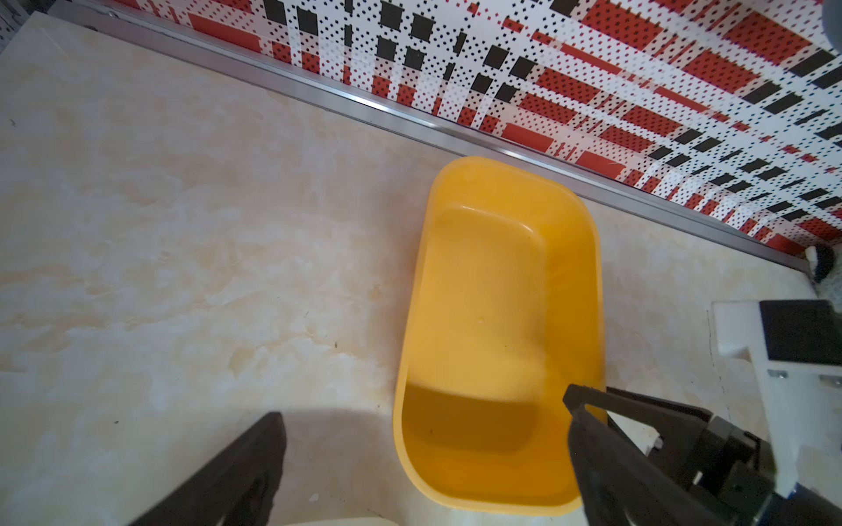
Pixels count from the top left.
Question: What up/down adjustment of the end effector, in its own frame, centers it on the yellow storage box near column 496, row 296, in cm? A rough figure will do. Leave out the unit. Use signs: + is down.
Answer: 8

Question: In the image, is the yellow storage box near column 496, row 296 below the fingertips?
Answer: no

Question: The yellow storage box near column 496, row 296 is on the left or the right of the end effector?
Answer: right

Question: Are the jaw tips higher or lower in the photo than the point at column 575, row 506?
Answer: higher

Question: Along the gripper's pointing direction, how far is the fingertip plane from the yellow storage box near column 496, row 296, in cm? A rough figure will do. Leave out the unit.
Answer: 19

